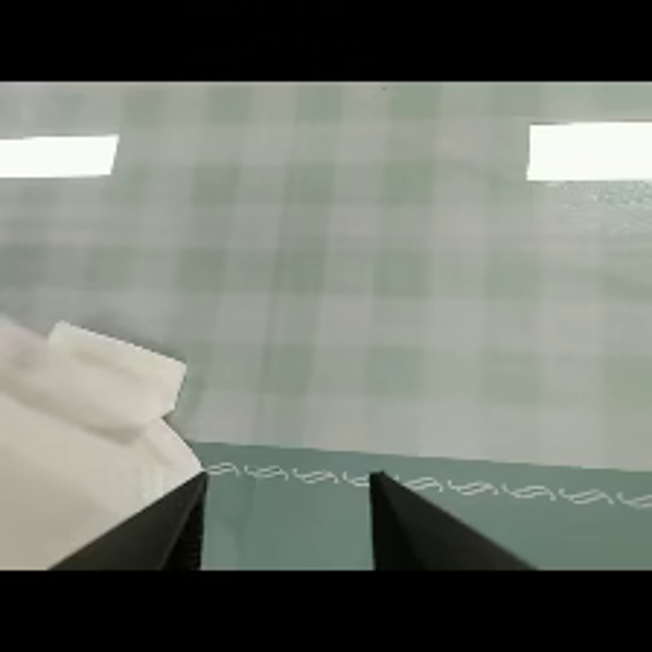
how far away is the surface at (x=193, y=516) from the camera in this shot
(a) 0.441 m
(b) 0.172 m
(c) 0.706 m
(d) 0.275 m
(b)
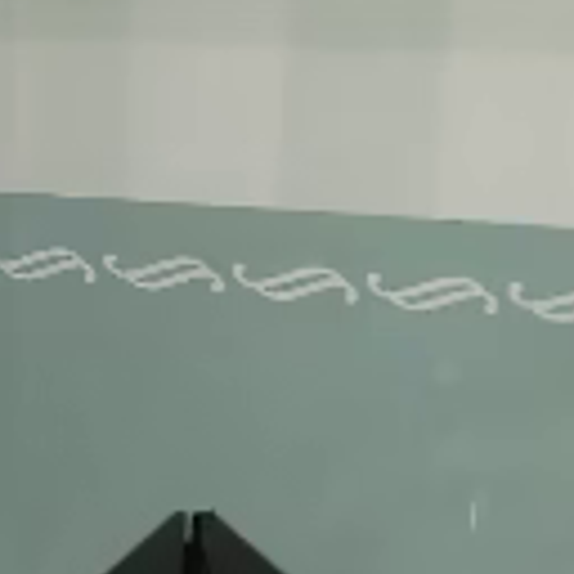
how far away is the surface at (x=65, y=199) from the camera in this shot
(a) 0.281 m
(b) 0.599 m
(a)
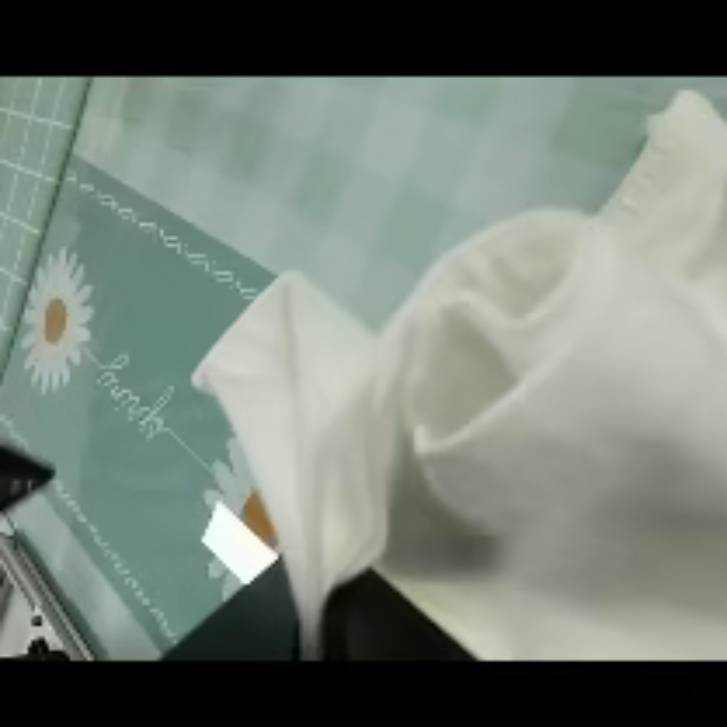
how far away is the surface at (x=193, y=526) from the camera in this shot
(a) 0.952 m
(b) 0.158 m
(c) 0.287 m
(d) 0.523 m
(d)
